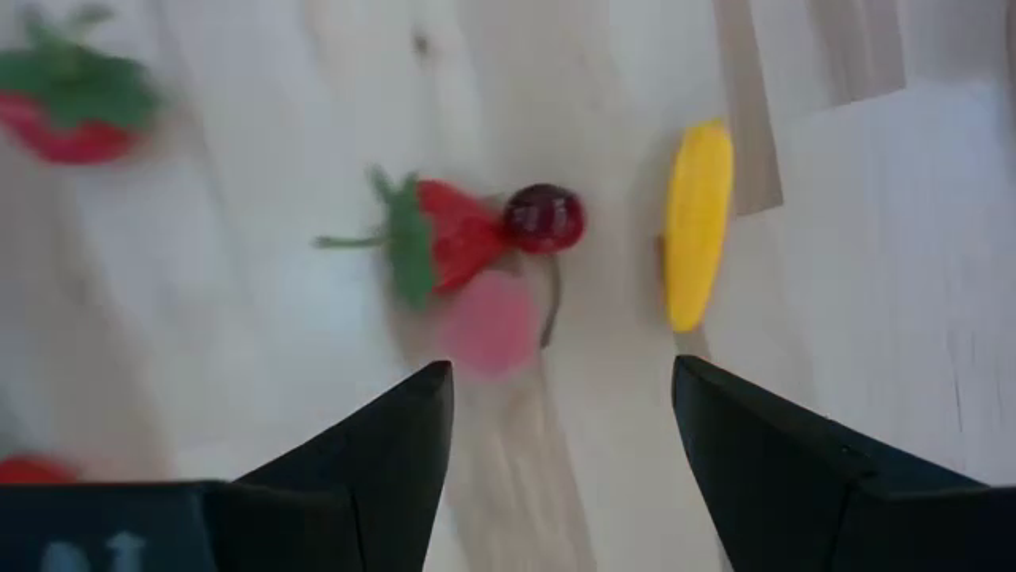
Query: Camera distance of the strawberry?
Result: 13.6 centimetres
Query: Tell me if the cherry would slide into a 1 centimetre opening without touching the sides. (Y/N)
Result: N
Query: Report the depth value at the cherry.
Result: 14.6 centimetres
